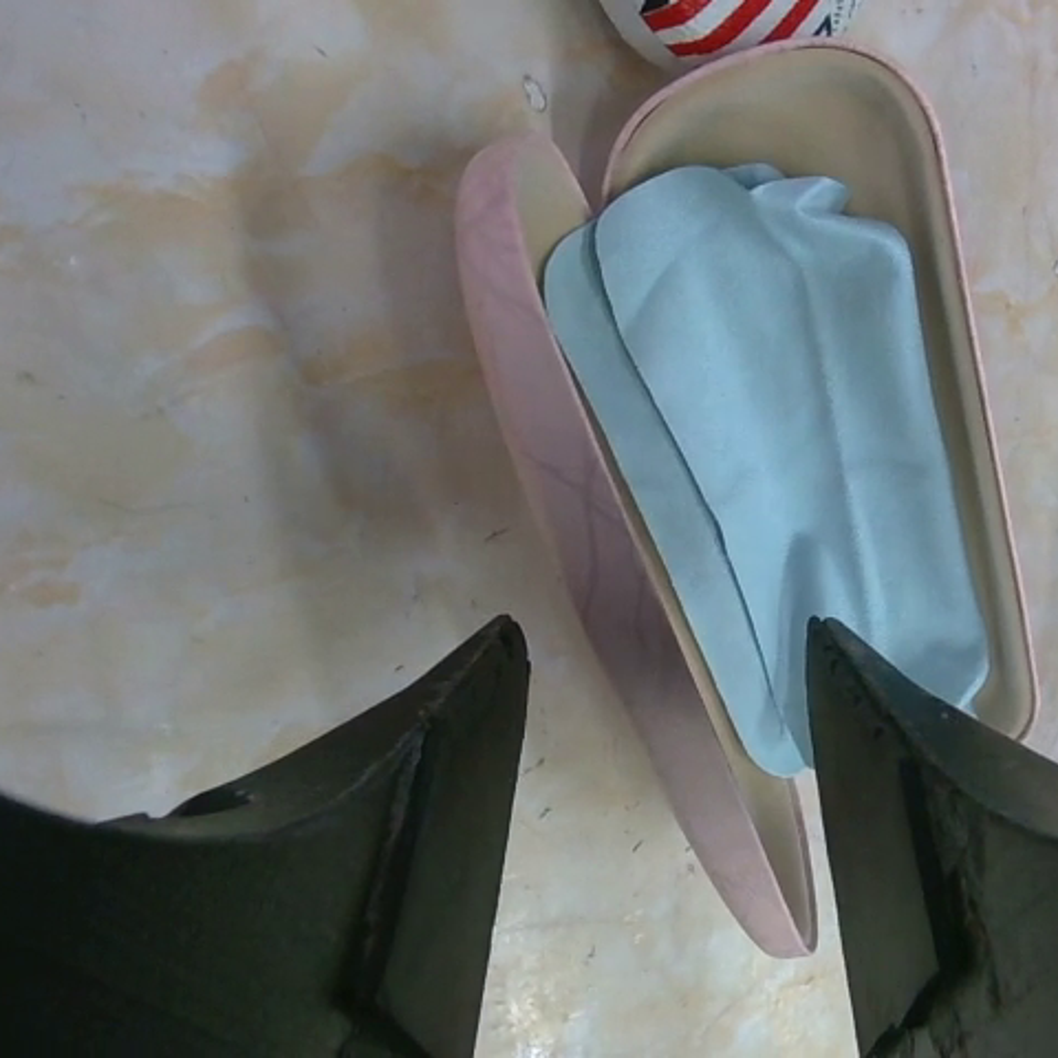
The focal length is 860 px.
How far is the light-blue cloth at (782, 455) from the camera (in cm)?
16.8
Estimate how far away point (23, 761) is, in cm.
13.0
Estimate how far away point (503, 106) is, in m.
0.151
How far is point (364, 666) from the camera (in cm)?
15.7
